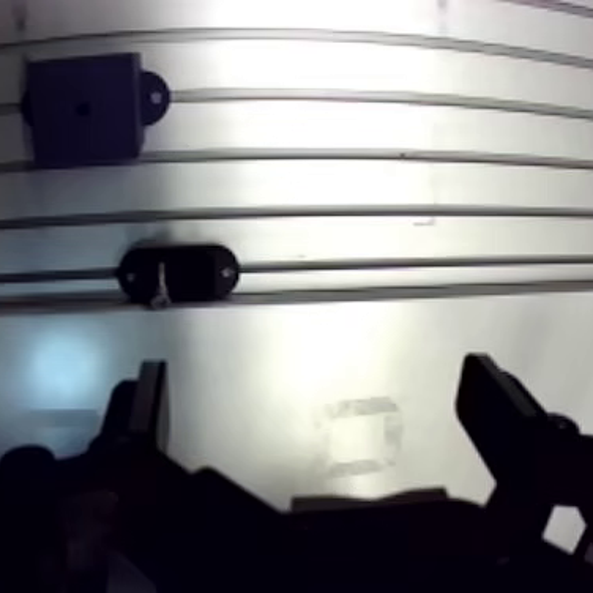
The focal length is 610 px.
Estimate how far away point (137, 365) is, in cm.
55.3
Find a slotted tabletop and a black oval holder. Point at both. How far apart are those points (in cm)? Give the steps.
Slotted tabletop: pixel (413, 172), depth: about 49.6 cm
Black oval holder: pixel (190, 272), depth: about 51.4 cm
Difference across the image: about 21.2 cm
Depth difference = 51.4 - 49.6 = 1.8 cm
Straight-line distance = sqrt(difference across the image^2 + depth difference^2) = sqrt(21.2^2 + 1.8^2) = 21.3 cm
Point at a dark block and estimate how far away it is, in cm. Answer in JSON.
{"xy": [57, 133], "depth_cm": 40.2}
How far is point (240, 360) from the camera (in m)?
0.556
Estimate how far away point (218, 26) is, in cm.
43.9
